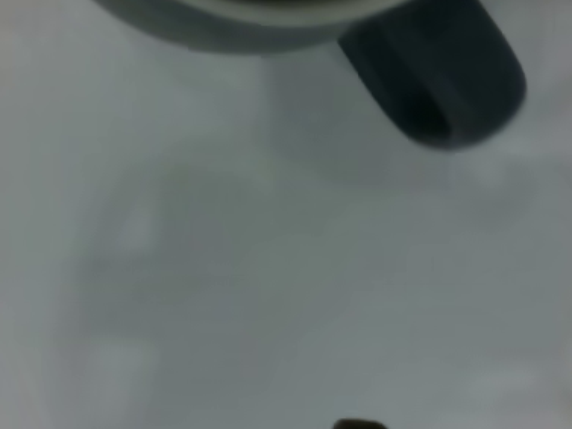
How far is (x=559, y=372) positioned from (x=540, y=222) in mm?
48

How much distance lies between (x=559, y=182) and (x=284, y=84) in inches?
3.41

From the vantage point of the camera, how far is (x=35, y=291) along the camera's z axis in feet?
0.804

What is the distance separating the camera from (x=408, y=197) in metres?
0.263

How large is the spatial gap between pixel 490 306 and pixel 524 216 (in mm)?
29

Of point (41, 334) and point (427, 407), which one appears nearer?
point (41, 334)

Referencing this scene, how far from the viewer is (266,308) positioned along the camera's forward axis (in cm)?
26.0

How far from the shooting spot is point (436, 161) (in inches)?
10.34

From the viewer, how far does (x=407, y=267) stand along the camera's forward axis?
0.876 ft

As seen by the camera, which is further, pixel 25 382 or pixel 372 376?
pixel 372 376

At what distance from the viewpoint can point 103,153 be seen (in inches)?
9.54

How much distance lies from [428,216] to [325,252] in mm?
32

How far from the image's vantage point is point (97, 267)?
0.812ft

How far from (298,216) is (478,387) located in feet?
0.257

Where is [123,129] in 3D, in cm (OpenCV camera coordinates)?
(-4.3, -2.2, 24.2)

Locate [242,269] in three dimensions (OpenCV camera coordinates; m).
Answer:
(-0.012, 0.015, 0.256)

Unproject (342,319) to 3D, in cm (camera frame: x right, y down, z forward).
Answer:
(1.6, 3.0, 26.6)

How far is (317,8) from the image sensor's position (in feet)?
0.501

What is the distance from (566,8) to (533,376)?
109mm

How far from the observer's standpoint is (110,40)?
0.778 ft

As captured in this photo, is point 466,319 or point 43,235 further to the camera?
point 466,319
